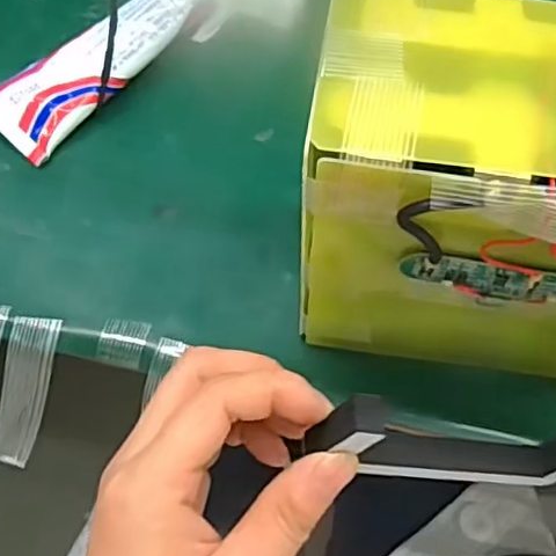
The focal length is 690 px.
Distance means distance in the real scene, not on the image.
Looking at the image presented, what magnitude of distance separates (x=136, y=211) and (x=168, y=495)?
0.169 m

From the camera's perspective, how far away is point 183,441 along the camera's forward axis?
0.706ft

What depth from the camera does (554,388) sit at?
1.031ft

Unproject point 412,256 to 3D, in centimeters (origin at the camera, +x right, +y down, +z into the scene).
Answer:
(4.4, -0.7, 22.3)

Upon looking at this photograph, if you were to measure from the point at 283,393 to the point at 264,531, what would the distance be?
0.039 metres

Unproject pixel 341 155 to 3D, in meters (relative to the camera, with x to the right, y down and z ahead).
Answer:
(0.017, -0.033, 0.181)

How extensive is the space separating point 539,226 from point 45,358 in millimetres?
221

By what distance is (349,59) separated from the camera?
0.194 m

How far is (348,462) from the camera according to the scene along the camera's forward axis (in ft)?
0.727

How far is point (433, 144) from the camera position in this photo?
18.1 cm

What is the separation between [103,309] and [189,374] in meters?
0.102

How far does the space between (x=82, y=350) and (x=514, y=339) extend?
0.186 m

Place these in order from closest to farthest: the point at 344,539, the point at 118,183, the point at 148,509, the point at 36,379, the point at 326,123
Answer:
1. the point at 326,123
2. the point at 148,509
3. the point at 36,379
4. the point at 118,183
5. the point at 344,539

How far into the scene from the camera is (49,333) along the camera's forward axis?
12.54 inches

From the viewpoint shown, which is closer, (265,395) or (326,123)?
(326,123)

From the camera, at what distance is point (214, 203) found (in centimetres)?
34.7

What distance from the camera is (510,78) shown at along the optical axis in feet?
0.624

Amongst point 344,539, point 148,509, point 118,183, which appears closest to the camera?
point 148,509

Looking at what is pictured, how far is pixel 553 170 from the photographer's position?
17.7 centimetres

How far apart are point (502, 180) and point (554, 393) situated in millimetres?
169

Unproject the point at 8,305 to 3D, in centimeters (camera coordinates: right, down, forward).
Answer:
(-11.9, 1.0, 32.5)

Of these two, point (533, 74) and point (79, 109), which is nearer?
point (533, 74)

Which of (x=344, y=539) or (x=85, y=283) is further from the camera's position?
(x=344, y=539)
